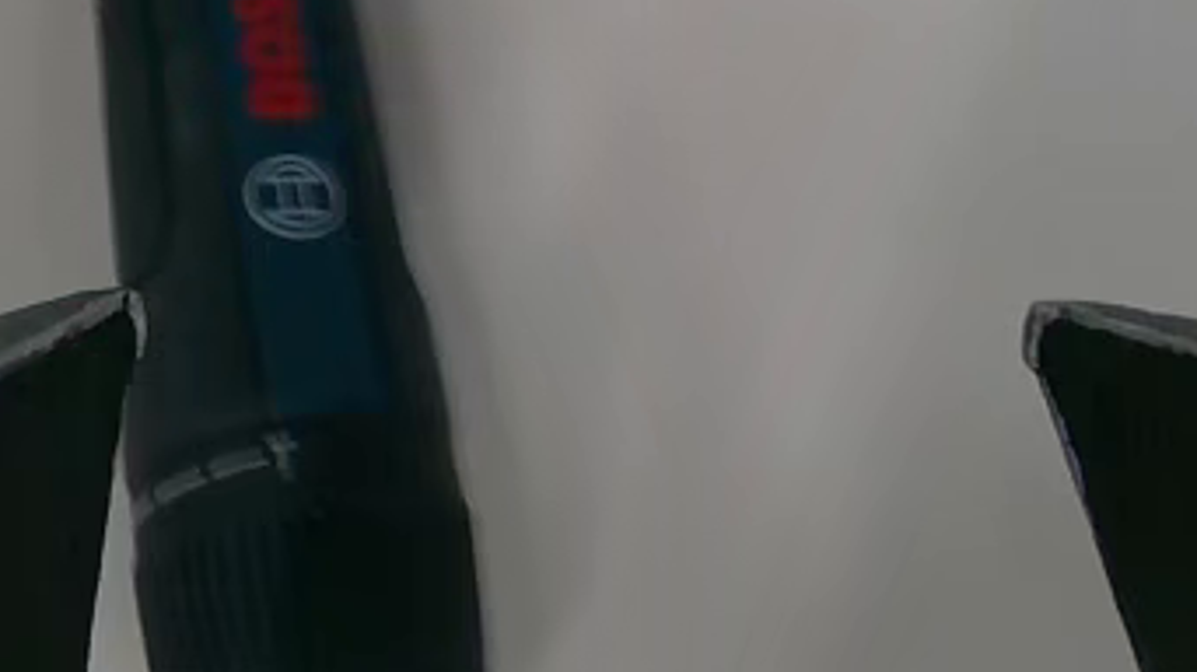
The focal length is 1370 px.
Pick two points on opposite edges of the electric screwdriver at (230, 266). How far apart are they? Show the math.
True size ~ 3.1 cm
Opposite edges: (124, 278), (399, 248)
Size in pixels = sqrt((399 - 124)**2 + (278 - 248)**2) = 277 px
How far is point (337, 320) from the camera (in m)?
0.15
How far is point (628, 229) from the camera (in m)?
0.19
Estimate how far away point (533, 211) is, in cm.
18.7
